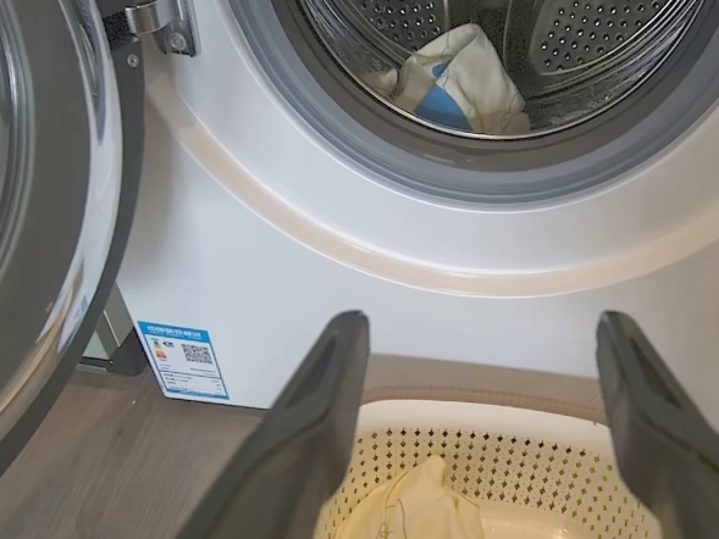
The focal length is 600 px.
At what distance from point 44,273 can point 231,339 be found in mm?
302

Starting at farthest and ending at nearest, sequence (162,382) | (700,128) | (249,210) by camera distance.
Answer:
1. (162,382)
2. (249,210)
3. (700,128)

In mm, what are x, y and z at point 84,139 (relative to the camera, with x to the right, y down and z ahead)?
(-115, -56, 282)

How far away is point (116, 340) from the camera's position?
2.120 ft

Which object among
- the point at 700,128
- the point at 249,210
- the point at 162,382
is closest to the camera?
the point at 700,128

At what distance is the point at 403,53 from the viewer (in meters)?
0.599

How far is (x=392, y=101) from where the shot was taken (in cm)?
55.2

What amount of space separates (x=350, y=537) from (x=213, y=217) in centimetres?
31.2

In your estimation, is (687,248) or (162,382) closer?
(687,248)

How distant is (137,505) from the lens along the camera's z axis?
0.641m

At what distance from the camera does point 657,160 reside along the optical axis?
1.289 ft

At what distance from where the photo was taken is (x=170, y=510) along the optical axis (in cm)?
63.2

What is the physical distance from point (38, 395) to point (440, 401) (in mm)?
325

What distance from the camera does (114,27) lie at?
1.177 feet

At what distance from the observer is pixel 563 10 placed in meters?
0.666

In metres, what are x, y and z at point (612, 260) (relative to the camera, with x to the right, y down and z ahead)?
(0.198, -0.006, 0.449)

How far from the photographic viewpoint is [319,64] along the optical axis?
43.4 centimetres

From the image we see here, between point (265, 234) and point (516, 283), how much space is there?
204 mm

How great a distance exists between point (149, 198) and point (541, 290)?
1.029ft

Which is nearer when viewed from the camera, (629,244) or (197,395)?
(629,244)

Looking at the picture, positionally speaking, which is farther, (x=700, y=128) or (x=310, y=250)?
(x=310, y=250)

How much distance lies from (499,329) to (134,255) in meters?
0.312

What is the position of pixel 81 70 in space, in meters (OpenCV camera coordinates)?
(-0.110, -0.080, 0.262)
